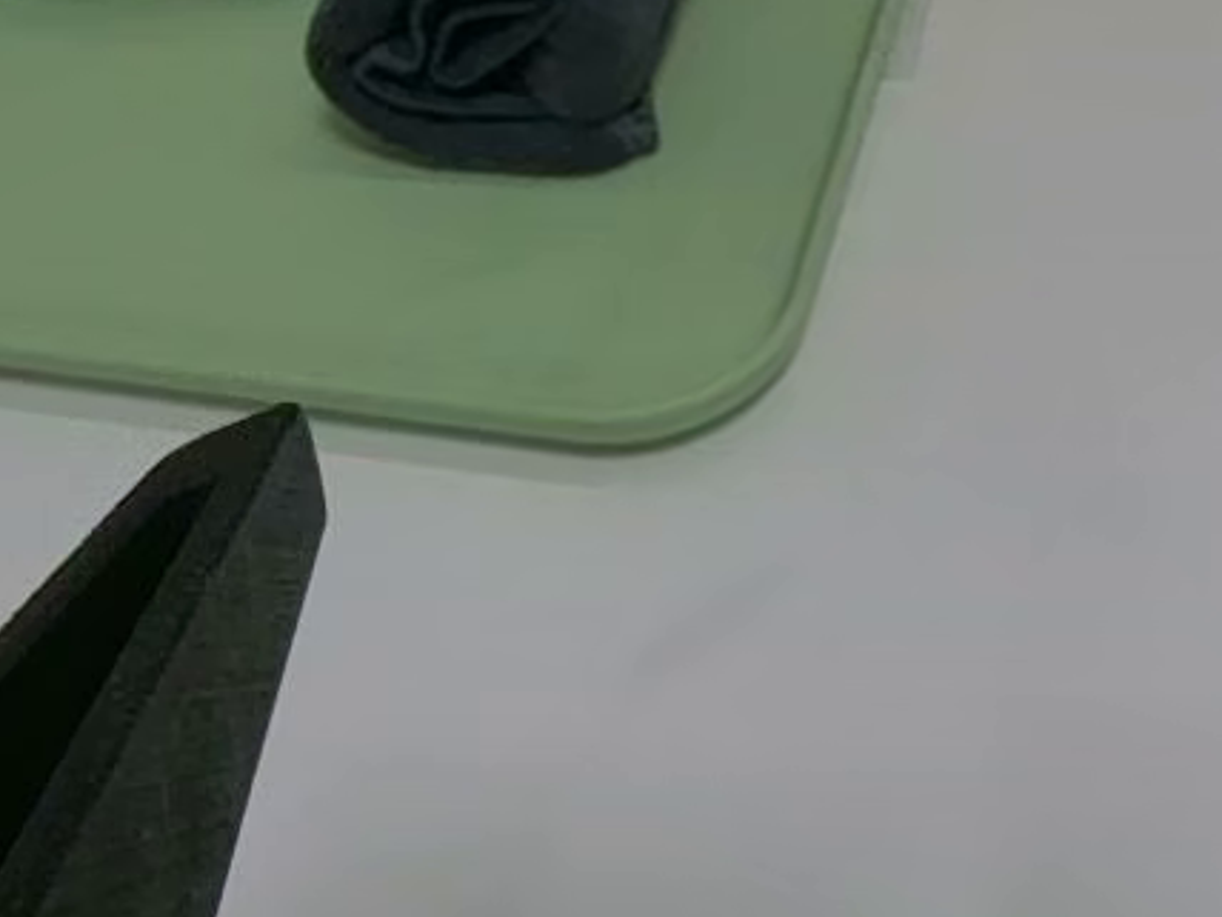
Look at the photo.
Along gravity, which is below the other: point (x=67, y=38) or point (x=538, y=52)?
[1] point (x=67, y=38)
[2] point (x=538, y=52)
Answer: 1
